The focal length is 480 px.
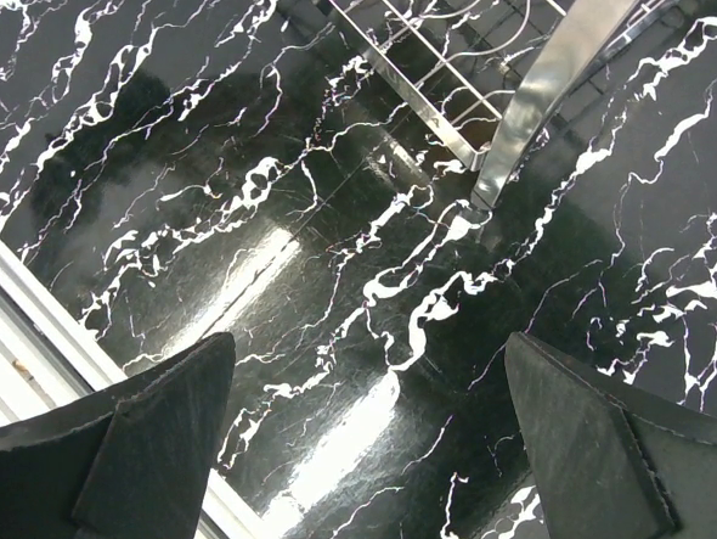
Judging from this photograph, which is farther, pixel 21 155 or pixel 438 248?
pixel 21 155

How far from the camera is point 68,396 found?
1.232ft

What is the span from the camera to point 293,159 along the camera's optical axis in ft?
1.246

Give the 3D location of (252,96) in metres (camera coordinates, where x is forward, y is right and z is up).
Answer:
(0.394, -0.087, 0.141)

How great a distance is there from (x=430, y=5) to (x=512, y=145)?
0.202m

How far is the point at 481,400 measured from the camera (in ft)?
1.088

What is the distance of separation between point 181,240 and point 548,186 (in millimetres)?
286

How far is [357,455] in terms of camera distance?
13.29 inches

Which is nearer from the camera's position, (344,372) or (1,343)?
(344,372)

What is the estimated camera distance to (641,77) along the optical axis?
0.352 metres

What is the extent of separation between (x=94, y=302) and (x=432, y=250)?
27.1cm

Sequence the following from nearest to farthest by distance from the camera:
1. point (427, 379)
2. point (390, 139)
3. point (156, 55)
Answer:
point (427, 379) < point (390, 139) < point (156, 55)

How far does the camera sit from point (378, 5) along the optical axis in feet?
1.282

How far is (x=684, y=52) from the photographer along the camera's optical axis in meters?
0.351

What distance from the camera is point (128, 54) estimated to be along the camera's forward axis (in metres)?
0.416

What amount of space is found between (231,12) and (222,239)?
0.641 ft

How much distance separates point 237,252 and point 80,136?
0.176 meters

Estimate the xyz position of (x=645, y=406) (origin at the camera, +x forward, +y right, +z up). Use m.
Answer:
(0.083, 0.052, -0.025)

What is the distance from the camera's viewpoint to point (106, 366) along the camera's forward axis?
37.4cm

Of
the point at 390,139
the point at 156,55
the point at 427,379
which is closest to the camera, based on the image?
the point at 427,379

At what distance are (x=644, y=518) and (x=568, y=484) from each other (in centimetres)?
2.9

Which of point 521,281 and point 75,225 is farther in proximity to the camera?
point 75,225

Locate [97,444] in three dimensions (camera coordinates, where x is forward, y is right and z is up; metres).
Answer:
(0.076, -0.042, -0.028)
